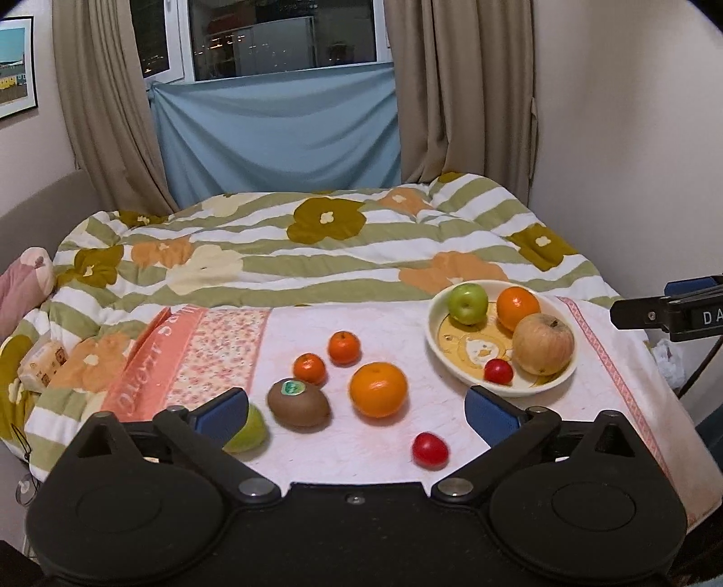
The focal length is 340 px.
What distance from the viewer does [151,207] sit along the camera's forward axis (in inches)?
54.02

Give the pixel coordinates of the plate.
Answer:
(457, 366)

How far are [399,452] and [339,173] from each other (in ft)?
4.822

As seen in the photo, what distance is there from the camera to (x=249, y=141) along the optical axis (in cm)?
137.9

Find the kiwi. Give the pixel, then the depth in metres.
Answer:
(298, 403), 0.313 metres

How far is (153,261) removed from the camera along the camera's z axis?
0.951 m

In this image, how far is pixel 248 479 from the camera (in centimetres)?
6.4

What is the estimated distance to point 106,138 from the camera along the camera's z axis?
107.5cm

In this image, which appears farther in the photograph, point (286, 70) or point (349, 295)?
point (286, 70)

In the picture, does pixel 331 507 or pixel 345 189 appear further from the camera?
pixel 345 189

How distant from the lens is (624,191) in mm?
788

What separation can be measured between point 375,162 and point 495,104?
2.107 feet

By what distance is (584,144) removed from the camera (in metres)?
0.925

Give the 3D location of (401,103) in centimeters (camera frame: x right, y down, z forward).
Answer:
(18.5, -86.4, 118.0)

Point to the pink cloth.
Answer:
(298, 325)

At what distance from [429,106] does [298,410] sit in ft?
4.064

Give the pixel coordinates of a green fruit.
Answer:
(250, 429)

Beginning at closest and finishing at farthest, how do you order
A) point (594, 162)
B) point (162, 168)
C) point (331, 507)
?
point (331, 507) → point (594, 162) → point (162, 168)

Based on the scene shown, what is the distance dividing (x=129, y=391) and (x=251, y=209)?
0.979 m

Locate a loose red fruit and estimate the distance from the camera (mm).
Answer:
(430, 449), 277 mm

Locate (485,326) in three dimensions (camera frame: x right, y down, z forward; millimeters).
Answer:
(170, 16, 420)

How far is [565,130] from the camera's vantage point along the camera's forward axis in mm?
1008
